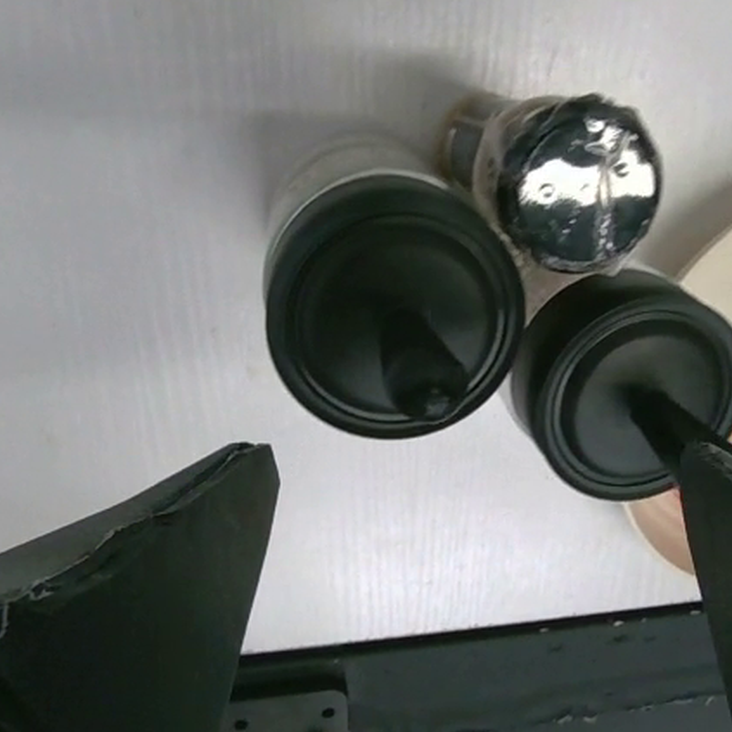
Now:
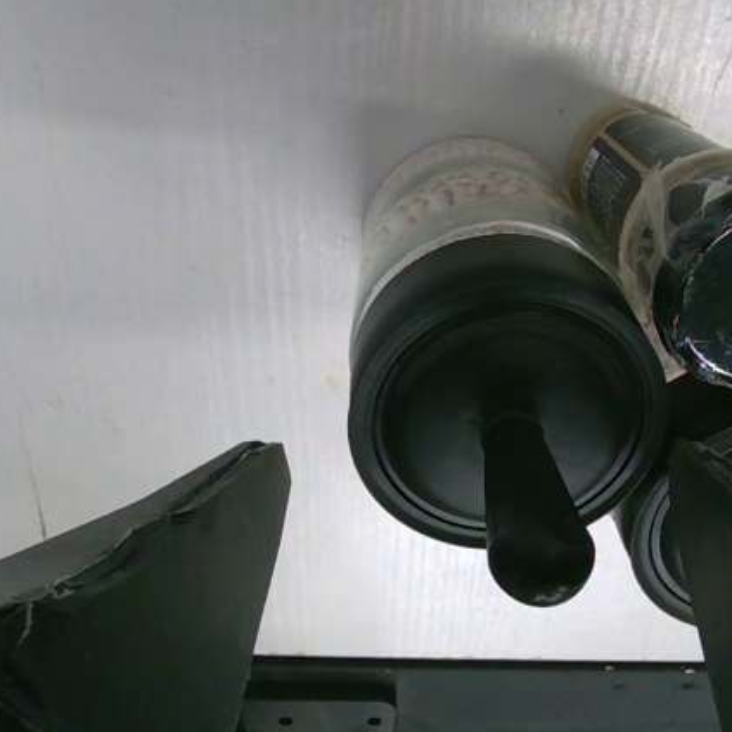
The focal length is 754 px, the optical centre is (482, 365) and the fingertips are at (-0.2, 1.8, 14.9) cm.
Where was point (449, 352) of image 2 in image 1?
[339, 259]
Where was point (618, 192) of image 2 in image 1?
[470, 148]
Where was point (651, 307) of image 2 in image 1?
[498, 216]
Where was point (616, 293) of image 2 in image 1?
[468, 209]
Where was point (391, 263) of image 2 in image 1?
[283, 224]
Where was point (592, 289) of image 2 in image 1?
[448, 201]
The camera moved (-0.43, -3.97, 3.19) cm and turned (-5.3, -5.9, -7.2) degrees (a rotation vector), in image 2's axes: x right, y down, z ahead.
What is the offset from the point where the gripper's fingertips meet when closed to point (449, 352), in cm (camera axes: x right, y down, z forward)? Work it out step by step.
Match in image 1: (339, 259)
Lens distortion: small
Without the rotation = (339, 259) rotated by (5.3, 5.9, 7.2) degrees = (435, 176)
Shift in y = 176 - 352 = -176 px
Pixels from centre = 176 - 365 = -189 px
Depth = (focal length * move down - pixels from centre * move ahead) / shift = (754 * (-3.97) - (-189) * 3.19) / (-176) = (-2993.38 - (-602.91)) / (-176) = -2390.47 / (-176) = 13.6 cm
Right of the camera = (x - centre x) * depth / focal length = (449 - 482) * 13.6 / 754 = -0.6 cm
Down from the camera = (y - centre y) * depth / focal length = (352 - 365) * 13.6 / 754 = -0.2 cm
Offset = (right, down, depth) - fingertips = (-0.6, -0.2, 13.6) - (-0.2, 1.8, 14.9) = (-0.4, -2.0, -1.3) cm
Would closing now pinch that exact spot? no
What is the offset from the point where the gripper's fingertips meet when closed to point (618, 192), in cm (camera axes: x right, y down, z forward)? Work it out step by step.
Match in image 1: (470, 148)
Lens distortion: small
Without the rotation = (470, 148) rotated by (5.3, 5.9, 7.2) degrees = (581, 74)
Shift in y = 74 - 192 = -118 px
Pixels from centre = 74 - 365 = -291 px
Depth = (focal length * move down - pixels from centre * move ahead) / shift = (754 * (-3.97) - (-291) * 3.19) / (-118) = (-2993.38 - (-928.29)) / (-118) = -2065.09 / (-118) = 17.5 cm
Right of the camera = (x - centre x) * depth / focal length = (618 - 482) * 17.5 / 754 = 3.2 cm
Down from the camera = (y - centre y) * depth / focal length = (192 - 365) * 17.5 / 754 = -4.0 cm
Offset = (right, down, depth) - fingertips = (3.2, -4.0, 17.5) - (-0.2, 1.8, 14.9) = (3.4, -5.8, 2.6) cm
Would closing now pinch that exact spot? no
